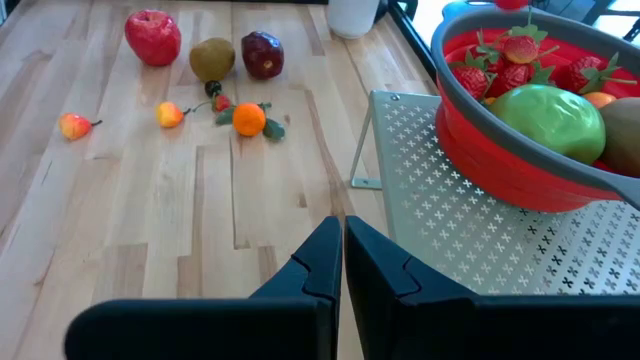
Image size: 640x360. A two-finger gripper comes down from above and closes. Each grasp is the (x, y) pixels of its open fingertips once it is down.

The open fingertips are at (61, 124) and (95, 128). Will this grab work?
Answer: Yes

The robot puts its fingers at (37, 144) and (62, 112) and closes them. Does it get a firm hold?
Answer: No

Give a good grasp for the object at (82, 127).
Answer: [[58, 129], [92, 131]]

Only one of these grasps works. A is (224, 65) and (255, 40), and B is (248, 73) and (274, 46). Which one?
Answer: B

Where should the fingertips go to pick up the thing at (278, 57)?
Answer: [[236, 50], [285, 64]]

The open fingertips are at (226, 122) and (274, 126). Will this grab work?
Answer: Yes

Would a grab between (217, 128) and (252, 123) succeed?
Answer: No

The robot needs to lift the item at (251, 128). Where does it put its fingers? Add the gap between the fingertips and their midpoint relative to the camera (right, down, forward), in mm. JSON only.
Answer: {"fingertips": [[224, 121], [275, 134]], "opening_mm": 72, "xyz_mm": [-92, -71, 445]}

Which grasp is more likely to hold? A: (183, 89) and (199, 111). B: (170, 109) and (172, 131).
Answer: B

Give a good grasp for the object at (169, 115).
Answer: [[149, 121], [191, 114]]

